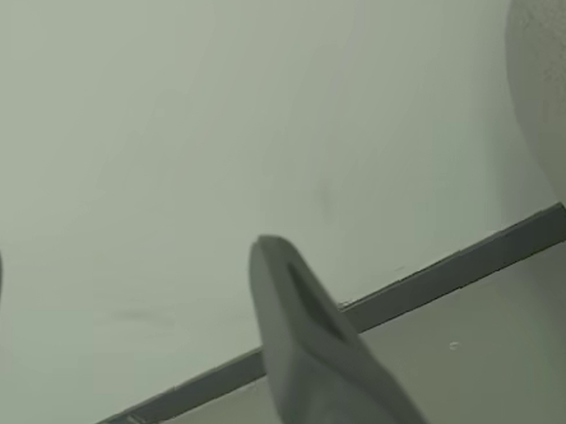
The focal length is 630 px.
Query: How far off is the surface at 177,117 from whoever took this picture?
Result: I'd estimate 0.589 meters.
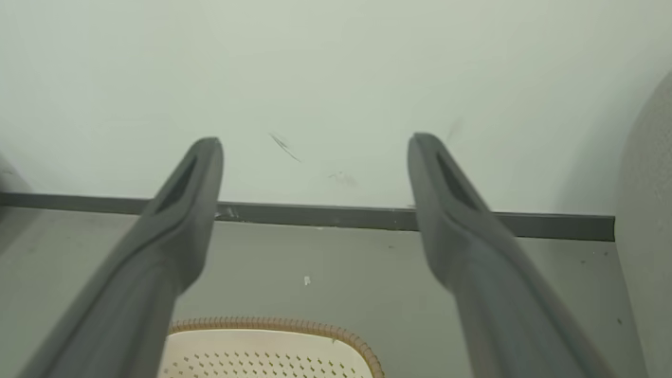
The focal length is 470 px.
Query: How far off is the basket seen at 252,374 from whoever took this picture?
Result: I'd estimate 0.573 meters.
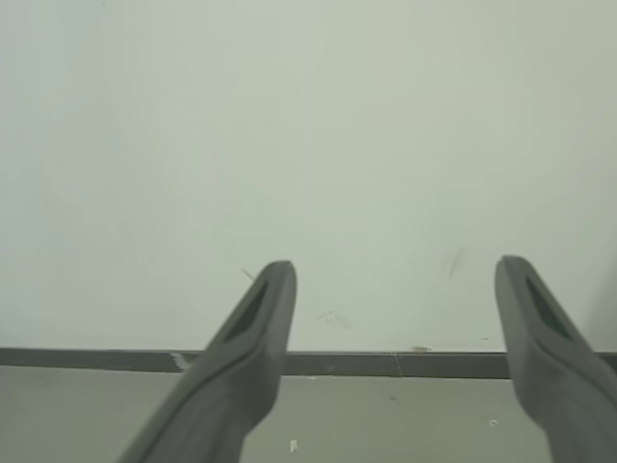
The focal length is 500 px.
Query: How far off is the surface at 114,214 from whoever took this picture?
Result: I'd estimate 0.673 meters.
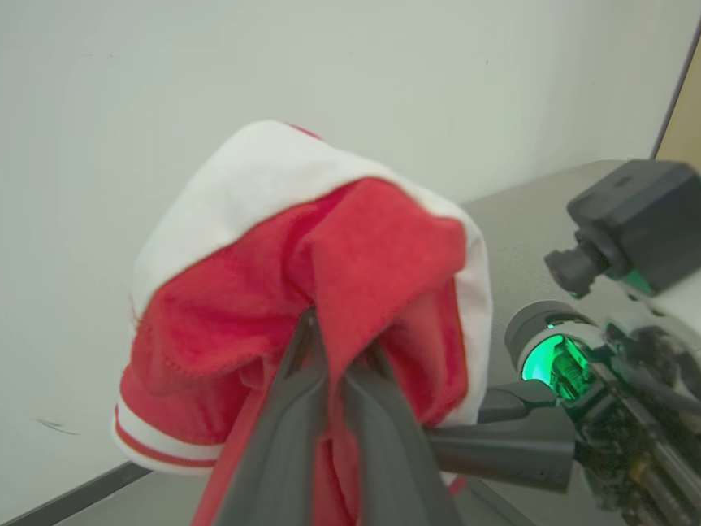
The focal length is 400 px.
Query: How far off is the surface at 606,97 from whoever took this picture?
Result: I'd estimate 1.164 meters.
